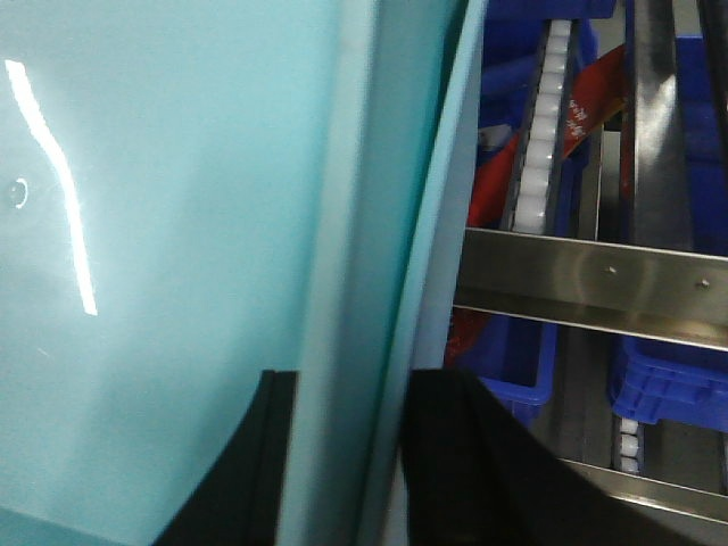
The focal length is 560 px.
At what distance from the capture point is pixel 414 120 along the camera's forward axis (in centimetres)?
12.4

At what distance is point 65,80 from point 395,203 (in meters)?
0.150

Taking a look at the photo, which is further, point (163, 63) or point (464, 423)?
point (163, 63)

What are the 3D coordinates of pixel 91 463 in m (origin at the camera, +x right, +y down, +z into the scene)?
(-0.092, 0.070, 0.191)

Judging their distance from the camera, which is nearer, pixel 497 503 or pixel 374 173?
pixel 497 503

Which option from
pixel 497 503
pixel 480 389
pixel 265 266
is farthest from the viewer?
pixel 265 266

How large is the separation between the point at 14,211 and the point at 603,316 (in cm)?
35.6

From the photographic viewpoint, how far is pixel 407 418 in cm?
10.2

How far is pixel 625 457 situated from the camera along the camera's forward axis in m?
0.868

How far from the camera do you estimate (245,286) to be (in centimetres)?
18.5

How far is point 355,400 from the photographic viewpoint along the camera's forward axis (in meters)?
0.103

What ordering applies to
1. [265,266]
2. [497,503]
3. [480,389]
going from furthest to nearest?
[265,266], [480,389], [497,503]

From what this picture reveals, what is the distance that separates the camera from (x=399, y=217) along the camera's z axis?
0.117 m

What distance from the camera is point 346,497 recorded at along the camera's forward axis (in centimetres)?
10.5

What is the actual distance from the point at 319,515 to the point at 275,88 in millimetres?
130

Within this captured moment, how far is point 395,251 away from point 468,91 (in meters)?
0.049

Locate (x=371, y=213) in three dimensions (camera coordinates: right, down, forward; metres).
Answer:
(0.001, -0.008, 0.106)

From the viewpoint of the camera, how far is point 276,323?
0.563ft

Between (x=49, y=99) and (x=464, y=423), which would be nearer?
(x=464, y=423)

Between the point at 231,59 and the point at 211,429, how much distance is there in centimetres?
11.9

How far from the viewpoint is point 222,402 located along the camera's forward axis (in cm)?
17.4

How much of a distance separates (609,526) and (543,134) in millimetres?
483

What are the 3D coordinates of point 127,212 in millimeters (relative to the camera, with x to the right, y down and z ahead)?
(-85, -15, 203)
